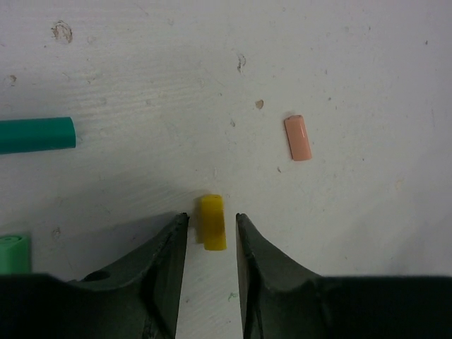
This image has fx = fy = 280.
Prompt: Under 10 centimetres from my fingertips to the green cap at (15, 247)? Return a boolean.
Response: true

